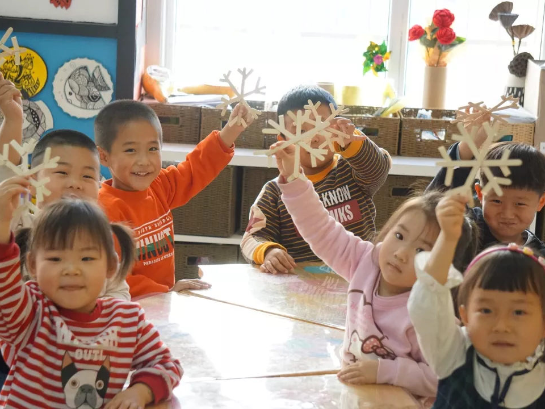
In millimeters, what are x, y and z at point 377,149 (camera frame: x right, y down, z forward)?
(310, -164, 2109)

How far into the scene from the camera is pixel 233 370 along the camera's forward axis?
137cm

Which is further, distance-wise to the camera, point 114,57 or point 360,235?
point 114,57

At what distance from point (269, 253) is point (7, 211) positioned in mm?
1085

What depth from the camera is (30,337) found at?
117 centimetres

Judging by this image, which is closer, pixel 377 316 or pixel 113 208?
pixel 377 316

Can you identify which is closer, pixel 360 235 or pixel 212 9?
pixel 360 235

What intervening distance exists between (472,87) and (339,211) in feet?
5.74

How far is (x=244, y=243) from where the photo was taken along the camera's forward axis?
7.08 ft

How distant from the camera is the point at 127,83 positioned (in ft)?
9.93

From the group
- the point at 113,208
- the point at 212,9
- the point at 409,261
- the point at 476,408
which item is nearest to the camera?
the point at 476,408

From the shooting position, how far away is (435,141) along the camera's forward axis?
3.12 meters

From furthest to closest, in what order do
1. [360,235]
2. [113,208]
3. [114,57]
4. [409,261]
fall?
[114,57]
[360,235]
[113,208]
[409,261]

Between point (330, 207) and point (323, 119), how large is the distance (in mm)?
274

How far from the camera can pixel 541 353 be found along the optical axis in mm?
1147

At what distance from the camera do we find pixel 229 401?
1241mm

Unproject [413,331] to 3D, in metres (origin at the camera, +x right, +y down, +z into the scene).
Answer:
(0.26, 0.24, 1.33)

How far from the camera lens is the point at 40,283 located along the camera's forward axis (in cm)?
118

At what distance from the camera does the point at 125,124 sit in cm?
188

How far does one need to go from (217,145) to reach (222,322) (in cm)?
63

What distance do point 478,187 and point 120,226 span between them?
99 centimetres

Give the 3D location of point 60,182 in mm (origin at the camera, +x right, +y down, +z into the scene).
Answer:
(-469, -50, 1570)

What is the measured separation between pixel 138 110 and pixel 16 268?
35.2 inches
